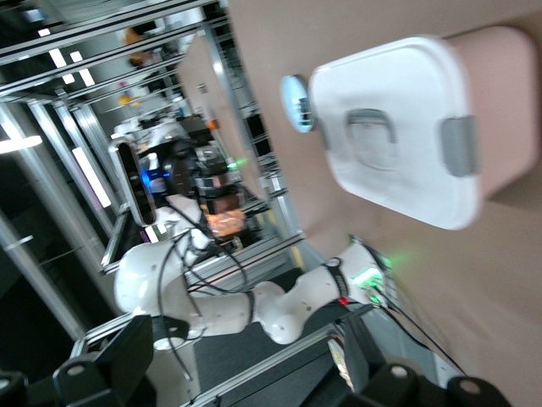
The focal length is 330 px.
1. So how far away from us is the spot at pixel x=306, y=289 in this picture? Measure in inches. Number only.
37.5
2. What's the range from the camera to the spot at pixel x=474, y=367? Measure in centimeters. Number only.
75.3
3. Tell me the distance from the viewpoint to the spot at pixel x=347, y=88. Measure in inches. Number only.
18.7
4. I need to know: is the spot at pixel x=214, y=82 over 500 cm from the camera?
No
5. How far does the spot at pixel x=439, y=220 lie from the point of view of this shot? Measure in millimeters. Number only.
411
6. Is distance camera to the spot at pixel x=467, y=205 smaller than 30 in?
Yes
